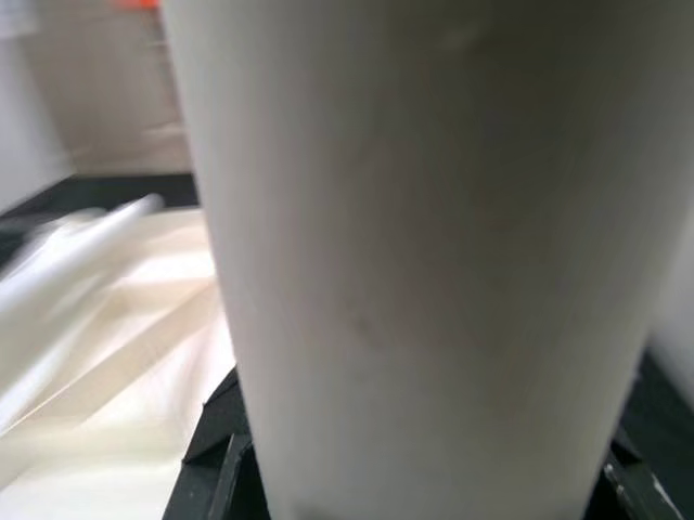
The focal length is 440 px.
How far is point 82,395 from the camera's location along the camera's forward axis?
318mm

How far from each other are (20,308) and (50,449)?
0.174m

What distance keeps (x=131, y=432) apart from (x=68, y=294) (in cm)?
19.5

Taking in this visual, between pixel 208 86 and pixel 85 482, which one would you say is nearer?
pixel 208 86

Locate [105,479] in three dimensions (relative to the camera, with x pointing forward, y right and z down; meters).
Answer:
(0.268, -0.146, 0.138)

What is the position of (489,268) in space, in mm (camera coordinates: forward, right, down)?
(45, 15, 1)

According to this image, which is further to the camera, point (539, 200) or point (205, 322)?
point (205, 322)

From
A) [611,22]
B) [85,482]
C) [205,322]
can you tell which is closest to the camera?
[611,22]

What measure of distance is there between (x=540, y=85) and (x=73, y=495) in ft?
1.069

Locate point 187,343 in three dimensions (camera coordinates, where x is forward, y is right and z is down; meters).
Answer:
(0.361, -0.130, 0.073)

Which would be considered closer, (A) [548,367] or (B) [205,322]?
(A) [548,367]

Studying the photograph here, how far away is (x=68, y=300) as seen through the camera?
41.3 centimetres

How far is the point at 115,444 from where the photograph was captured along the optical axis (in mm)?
288

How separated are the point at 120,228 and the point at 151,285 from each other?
112mm

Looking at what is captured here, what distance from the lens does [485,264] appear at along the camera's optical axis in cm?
4.5

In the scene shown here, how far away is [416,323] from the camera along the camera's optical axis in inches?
1.89

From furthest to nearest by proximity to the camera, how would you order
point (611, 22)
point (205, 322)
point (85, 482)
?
point (205, 322) → point (85, 482) → point (611, 22)

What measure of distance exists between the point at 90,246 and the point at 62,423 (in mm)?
228

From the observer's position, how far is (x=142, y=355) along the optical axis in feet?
1.137

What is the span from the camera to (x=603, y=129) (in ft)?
0.132

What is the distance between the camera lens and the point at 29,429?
0.970 ft

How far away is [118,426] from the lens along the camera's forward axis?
0.300m

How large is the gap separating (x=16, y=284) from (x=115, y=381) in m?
0.165
